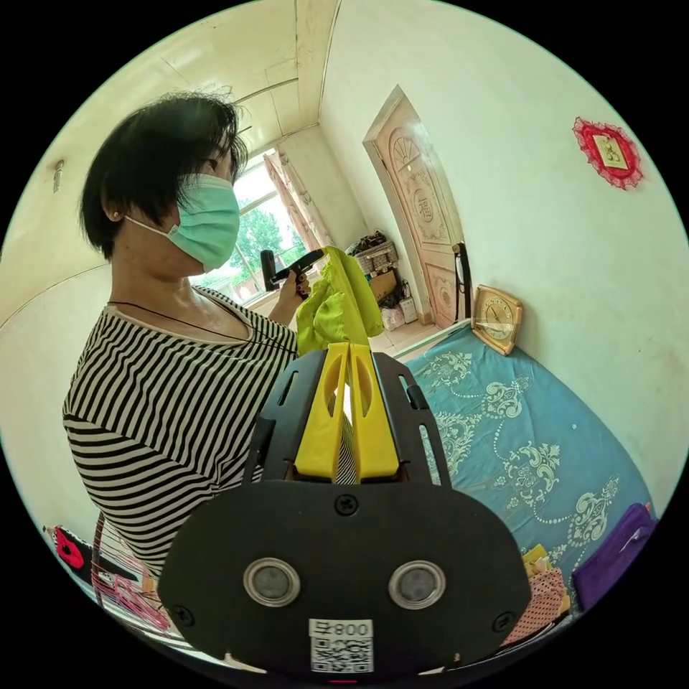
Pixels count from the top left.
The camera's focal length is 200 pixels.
1. Which sits closer to the camera, the spot at pixel (516, 406) or the spot at pixel (316, 476), in this frame?
spot at pixel (316, 476)
2. The spot at pixel (375, 252) is how far from the spot at pixel (339, 517)? Answer in centimetres. Just the number.
265.9
3. What's the range from the camera to the spot at pixel (375, 252)? Answer in centimetres. Just the number.
235.5
4. What's the depth of the spot at pixel (280, 193) in this frame? Answer in centimetres. Just the number.
244.0
5. what is distance of the spot at pixel (339, 517) to the camera
Answer in centimetres. Just the number.
4.1
6. The spot at pixel (507, 282) is how far from the camera? Answer in centimetres. Just the number.
85.0
